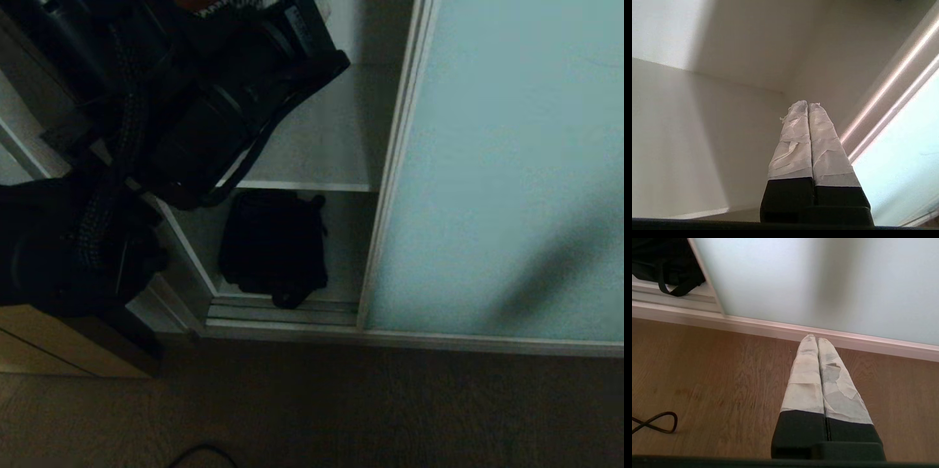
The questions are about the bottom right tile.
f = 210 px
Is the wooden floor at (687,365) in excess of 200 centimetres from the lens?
Nope.
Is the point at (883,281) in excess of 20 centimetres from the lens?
Yep.
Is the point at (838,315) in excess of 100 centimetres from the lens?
Nope.
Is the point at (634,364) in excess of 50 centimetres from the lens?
Yep.
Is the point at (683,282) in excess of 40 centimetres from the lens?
Yep.
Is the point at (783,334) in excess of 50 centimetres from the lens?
Yep.
